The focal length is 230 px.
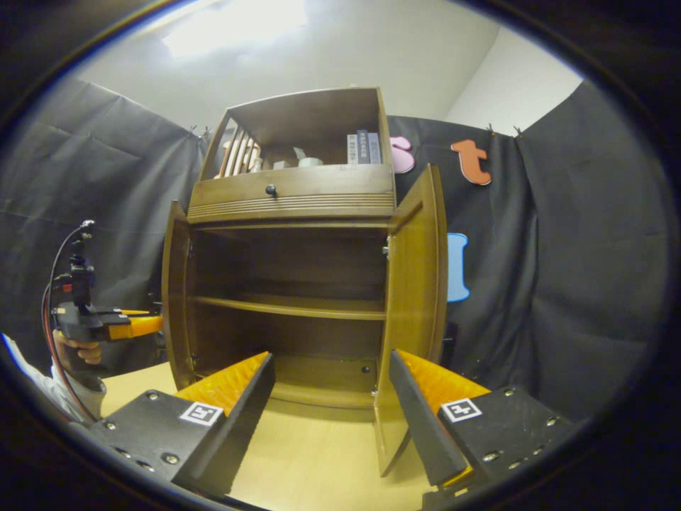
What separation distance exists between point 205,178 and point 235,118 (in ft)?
1.352

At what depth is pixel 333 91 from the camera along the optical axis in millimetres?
625

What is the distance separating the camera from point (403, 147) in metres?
0.943

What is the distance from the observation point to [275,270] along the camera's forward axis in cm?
86.3

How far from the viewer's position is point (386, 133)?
0.545 m

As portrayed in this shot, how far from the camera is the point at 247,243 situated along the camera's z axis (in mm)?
857

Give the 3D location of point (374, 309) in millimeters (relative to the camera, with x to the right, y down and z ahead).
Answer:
(88, 153, 553)

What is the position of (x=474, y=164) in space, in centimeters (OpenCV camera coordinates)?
(65.6, -50.6, 88.7)

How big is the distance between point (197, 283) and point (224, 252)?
198 mm

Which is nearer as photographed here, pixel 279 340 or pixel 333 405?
pixel 333 405

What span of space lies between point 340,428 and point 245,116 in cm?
129.3

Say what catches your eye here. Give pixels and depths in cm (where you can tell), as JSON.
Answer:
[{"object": "pale floor", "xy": [308, 461]}, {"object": "open shoe cabinet", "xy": [294, 283], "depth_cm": 86.0}]

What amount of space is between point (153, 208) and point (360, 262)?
970 mm

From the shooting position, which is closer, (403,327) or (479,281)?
(403,327)

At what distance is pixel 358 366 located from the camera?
756 mm

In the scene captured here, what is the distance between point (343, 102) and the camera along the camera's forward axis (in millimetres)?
686

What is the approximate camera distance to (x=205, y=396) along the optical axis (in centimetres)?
7.5

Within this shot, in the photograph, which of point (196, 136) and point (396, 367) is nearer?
point (396, 367)
